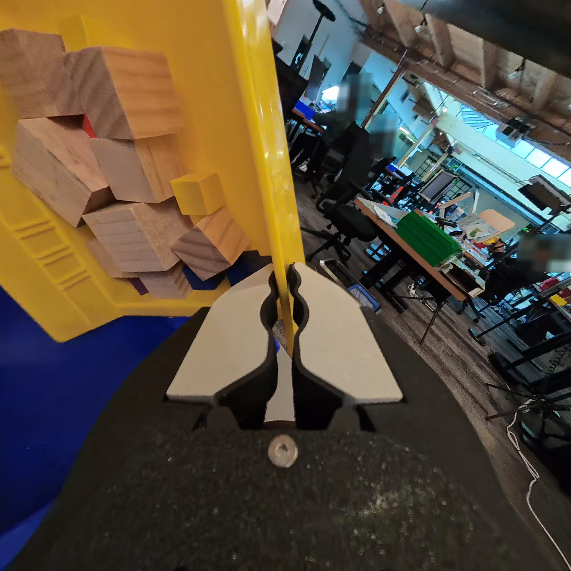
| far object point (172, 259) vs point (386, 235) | Point (386, 235) |
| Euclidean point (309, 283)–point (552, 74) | 680.6 cm |
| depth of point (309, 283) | 10.8 cm |
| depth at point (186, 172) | 17.8 cm |
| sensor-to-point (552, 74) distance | 395.6 cm |
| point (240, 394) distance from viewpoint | 6.6 cm |
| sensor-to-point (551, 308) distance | 374.0 cm |
